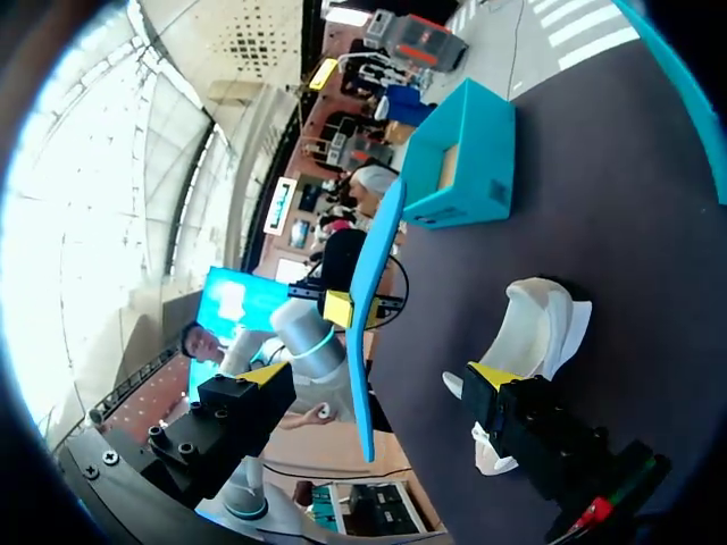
What distance is the spot at (192, 181) from the camera at? Roughly is fine. Use a full sentence.

Judging by eye, the spot at (192, 181) is 13 ft from the camera.

Camera-to-spot at (443, 235) range? Roughly is fine. Use a full sentence.

The picture puts the spot at (443, 235) at a depth of 2 ft.

What depth does the camera see the spot at (334, 483) at? Roughly is fine. Use a full sentence.

The z-distance from the camera to the spot at (334, 483) is 5 ft.

The shoe at pixel (534, 329) vs the insole at pixel (360, 295), which is nearer the lens? Use a full sentence.

Of the shoe at pixel (534, 329) and the insole at pixel (360, 295), the camera is closer to the insole.

What's the depth of the spot at (314, 439) in this frame? Roughly is fine. Use a full sentence.

Relative to the camera, the spot at (314, 439) sits at a depth of 9 ft.

distance from camera to the spot at (289, 118)? Roughly is fine. Use a full sentence.

Looking through the camera, the spot at (289, 118) is about 18 ft away.

